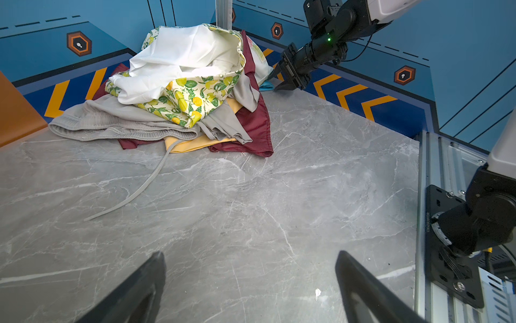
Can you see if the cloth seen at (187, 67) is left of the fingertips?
yes
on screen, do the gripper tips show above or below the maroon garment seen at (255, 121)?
below
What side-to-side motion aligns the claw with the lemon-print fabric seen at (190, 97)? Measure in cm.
12.2 to the left
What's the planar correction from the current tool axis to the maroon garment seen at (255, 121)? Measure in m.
0.014 to the right, 0.037 down
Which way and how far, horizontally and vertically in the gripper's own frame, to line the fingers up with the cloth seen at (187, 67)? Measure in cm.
13.1 to the left, 7.6 up
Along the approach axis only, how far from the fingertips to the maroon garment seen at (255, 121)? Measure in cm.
37.3
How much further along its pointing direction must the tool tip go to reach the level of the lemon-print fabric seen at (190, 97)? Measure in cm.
32.8
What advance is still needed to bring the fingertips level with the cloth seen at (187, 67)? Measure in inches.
14.2
